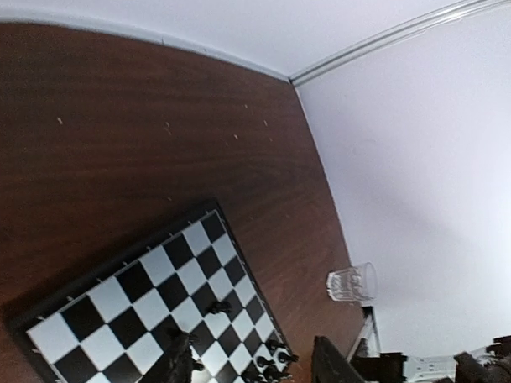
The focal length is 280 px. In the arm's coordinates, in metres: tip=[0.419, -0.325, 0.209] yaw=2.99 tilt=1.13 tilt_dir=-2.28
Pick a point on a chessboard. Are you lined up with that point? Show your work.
Chessboard: pixel (96, 336)
Spot straight below the gripper: (94, 326)
Gap right in the picture ≈ 0.002 m
Gap up in the picture ≈ -0.009 m
Picture right, in the arm's axes = (cos(yaw), sin(yaw)) = (cos(2.99), sin(2.99)) = (-0.989, 0.151)
Picture up, in the arm's axes = (-sin(yaw), cos(yaw)) = (-0.151, -0.989)
Move = gap right × picture right + gap up × picture up = 0.002 × (-0.989, 0.151) + (-0.009) × (-0.151, -0.989) = (-0.001, 0.009) m
Target = tip + move = (0.419, -0.325) + (-0.001, 0.009) = (0.418, -0.316) m
Distance to move = √((-0.001)² + 0.009²) = 0.009 m
Lined up (within 0.02 m)? 0.009 < 0.02, so yes
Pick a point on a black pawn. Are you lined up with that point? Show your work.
Black pawn: pixel (284, 357)
Spot straight below the gripper: (94, 326)
Gap right in the picture ≈ 0.283 m
Gap up in the picture ≈ -0.034 m
Picture right, in the arm's axes = (cos(yaw), sin(yaw)) = (cos(2.99), sin(2.99)) = (-0.989, 0.151)
Picture up, in the arm's axes = (-sin(yaw), cos(yaw)) = (-0.151, -0.989)
Move = gap right × picture right + gap up × picture up = 0.283 × (-0.989, 0.151) + (-0.034) × (-0.151, -0.989) = (-0.275, 0.076) m
Target = tip + move = (0.419, -0.325) + (-0.275, 0.076) = (0.144, -0.249) m
Distance to move = √((-0.275)² + 0.076²) = 0.285 m
Lined up (within 0.02 m)? 0.285 ≥ 0.02, so no
